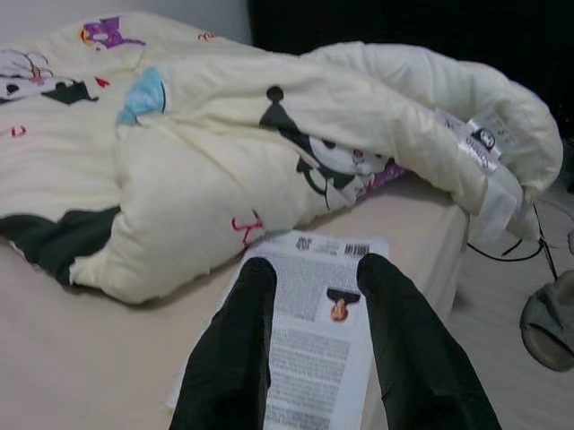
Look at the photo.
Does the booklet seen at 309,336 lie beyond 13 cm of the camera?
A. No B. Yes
B

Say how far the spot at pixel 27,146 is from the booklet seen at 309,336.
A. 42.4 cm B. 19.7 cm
A

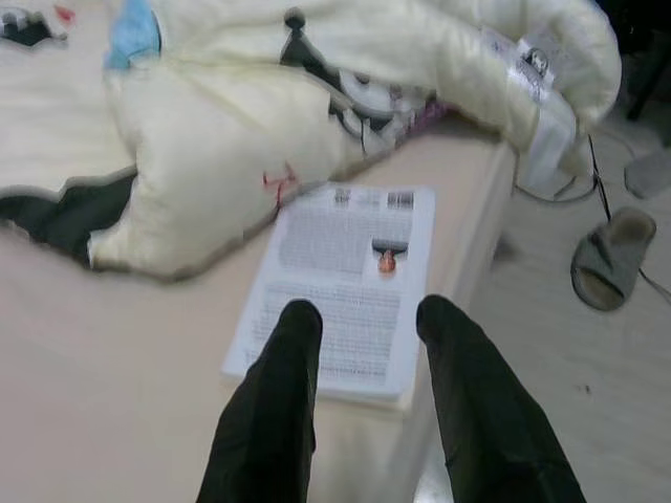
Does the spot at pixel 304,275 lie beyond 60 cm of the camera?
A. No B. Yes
A

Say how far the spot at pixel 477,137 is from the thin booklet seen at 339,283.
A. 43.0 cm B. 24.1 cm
B

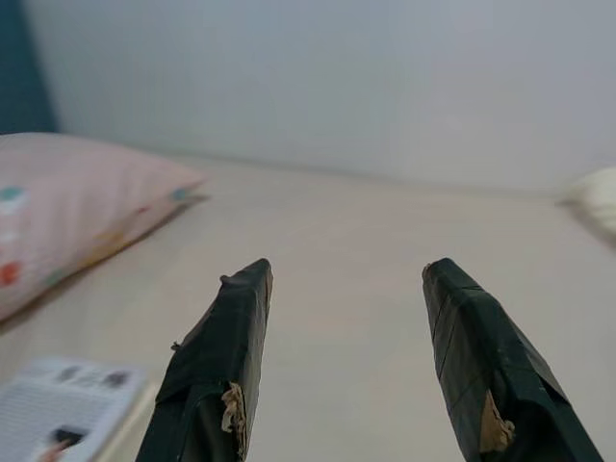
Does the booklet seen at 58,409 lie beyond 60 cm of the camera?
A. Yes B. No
B

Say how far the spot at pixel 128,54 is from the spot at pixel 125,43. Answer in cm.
2.2 cm

